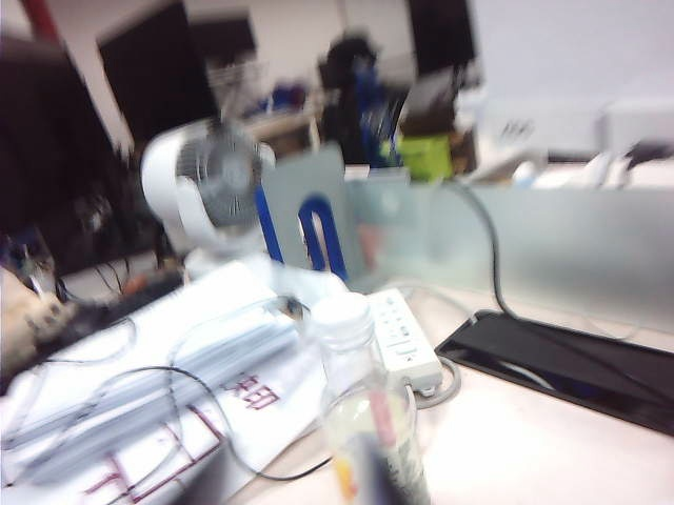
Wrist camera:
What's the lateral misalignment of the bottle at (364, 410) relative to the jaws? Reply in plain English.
Compared with the fingertips, the bottle at (364, 410) sits off to the side by 1.9 centimeters to the right.
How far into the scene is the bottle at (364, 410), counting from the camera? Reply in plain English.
The z-distance from the camera to the bottle at (364, 410) is 29.3 centimeters.
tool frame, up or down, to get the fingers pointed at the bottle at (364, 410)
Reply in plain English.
In the gripper frame, pointing straight at the bottle at (364, 410) requires the gripper to move down.
